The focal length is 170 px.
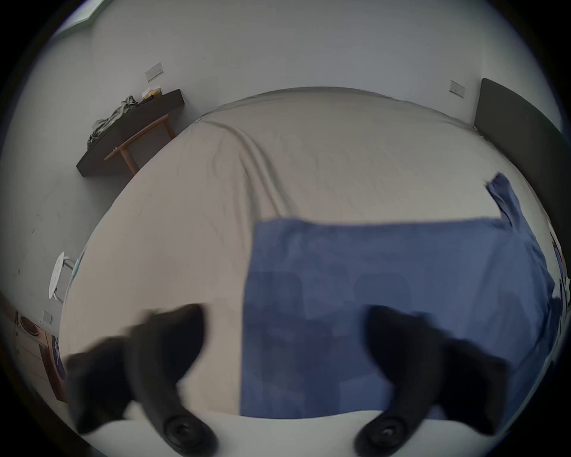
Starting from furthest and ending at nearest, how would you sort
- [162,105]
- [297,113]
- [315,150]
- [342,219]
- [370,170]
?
[162,105], [297,113], [315,150], [370,170], [342,219]

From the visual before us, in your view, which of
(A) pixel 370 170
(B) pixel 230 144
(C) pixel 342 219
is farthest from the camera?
(B) pixel 230 144

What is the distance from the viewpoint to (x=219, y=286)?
15.4 centimetres

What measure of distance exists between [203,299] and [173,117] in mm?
1502

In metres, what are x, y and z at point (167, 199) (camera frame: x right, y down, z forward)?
(-0.221, -0.056, 0.264)

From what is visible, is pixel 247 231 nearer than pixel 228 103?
Yes

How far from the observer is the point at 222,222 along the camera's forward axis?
0.676 feet

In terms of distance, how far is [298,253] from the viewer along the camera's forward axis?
163 millimetres

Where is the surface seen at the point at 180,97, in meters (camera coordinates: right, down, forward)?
(-0.766, -0.955, 0.812)

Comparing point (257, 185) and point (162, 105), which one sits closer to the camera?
point (257, 185)

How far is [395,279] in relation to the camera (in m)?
0.133

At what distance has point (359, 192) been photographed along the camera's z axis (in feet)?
0.689

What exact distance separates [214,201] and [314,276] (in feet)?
0.587

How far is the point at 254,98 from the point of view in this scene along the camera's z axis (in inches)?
32.27

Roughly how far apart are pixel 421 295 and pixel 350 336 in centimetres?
8.2

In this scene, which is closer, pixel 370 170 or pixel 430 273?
pixel 430 273

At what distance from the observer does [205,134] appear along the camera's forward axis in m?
0.468

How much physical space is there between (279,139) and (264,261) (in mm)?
286

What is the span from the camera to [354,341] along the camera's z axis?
104 mm

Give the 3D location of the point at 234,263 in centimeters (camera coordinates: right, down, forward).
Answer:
(-5.3, 3.5, 16.8)

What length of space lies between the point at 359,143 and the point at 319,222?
231 mm

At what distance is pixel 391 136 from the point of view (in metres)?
0.321

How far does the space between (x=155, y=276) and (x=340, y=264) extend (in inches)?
8.64
